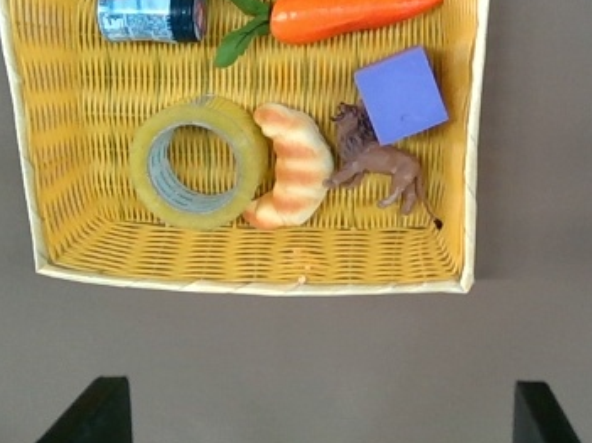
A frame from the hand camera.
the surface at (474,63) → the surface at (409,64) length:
5.1 cm.
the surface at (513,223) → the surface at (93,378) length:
45.3 cm.
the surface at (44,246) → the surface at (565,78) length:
48.0 cm.
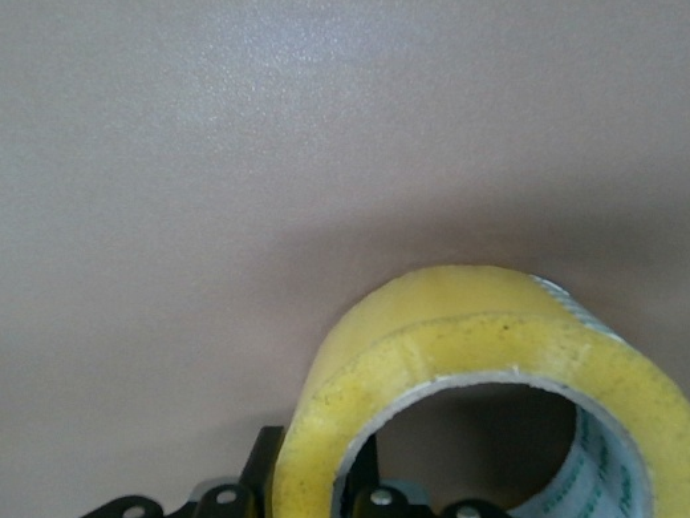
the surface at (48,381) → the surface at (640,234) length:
21.5 cm.
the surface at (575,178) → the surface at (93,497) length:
21.3 cm.
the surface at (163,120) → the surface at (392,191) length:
7.9 cm.
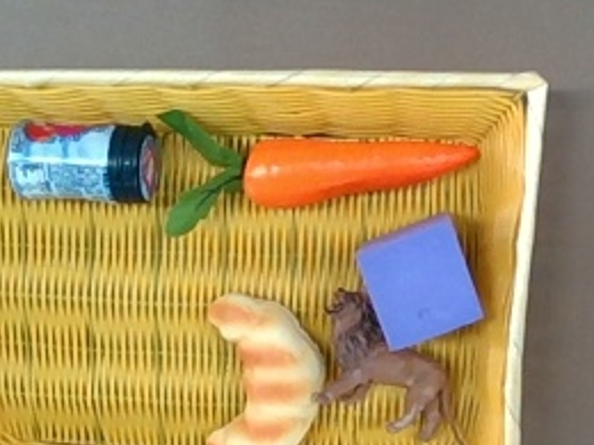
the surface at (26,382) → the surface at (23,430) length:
3.6 cm.
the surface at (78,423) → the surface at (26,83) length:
24.0 cm.
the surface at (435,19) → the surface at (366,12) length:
4.2 cm.
